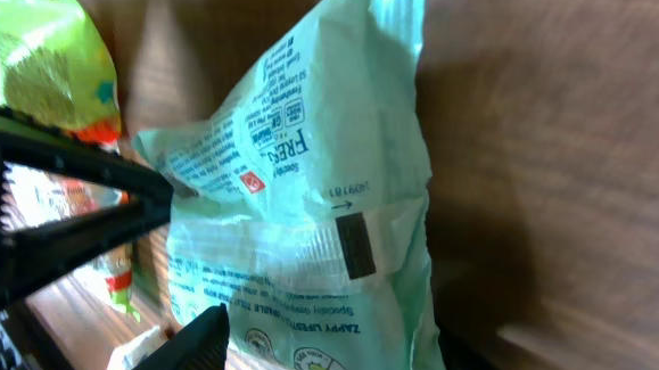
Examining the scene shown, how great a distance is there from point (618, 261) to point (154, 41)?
16.0 centimetres

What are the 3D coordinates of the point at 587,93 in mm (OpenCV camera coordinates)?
(46, -16, 67)

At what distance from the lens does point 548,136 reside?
0.237 feet

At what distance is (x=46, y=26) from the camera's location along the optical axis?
0.140 metres

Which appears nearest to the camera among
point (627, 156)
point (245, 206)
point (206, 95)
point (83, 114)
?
point (627, 156)

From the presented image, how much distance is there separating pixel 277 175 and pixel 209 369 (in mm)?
46

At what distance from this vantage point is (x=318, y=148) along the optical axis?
0.253 ft

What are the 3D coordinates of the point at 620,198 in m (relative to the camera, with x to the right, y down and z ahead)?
(0.053, 0.002, 0.068)

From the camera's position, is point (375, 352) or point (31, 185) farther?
point (31, 185)

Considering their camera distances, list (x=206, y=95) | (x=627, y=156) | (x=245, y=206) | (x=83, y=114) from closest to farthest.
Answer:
1. (x=627, y=156)
2. (x=245, y=206)
3. (x=206, y=95)
4. (x=83, y=114)

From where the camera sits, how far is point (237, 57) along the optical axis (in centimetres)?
11.8

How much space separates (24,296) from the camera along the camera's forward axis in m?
0.112

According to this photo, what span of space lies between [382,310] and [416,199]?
2.4 centimetres

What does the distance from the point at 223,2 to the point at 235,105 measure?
0.132 feet

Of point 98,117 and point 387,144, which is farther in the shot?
point 98,117

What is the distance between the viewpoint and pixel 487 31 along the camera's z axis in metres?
0.075

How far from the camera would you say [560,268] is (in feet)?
0.249

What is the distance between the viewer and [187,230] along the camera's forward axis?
12.1cm

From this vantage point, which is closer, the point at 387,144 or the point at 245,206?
the point at 387,144

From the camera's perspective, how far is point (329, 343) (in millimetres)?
83

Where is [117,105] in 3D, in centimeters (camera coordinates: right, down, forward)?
(-9.7, -3.7, 16.6)

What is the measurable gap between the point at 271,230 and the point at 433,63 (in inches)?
2.16
